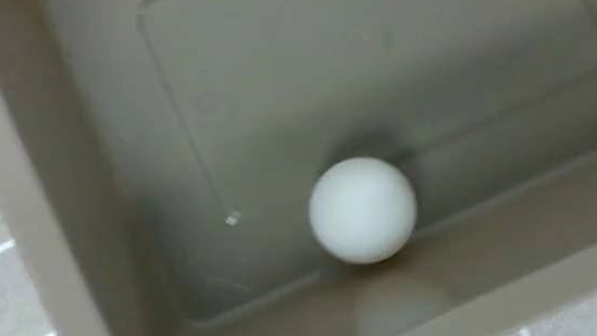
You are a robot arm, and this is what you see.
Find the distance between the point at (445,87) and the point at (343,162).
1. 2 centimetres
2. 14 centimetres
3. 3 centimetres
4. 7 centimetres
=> 4. 7 centimetres
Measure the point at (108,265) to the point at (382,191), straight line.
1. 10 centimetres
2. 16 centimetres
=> 1. 10 centimetres
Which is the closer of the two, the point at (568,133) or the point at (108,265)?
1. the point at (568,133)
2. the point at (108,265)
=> 2. the point at (108,265)
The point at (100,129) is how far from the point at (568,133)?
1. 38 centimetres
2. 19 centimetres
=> 2. 19 centimetres
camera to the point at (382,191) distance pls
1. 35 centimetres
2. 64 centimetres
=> 1. 35 centimetres
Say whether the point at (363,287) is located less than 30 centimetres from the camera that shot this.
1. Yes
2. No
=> 2. No
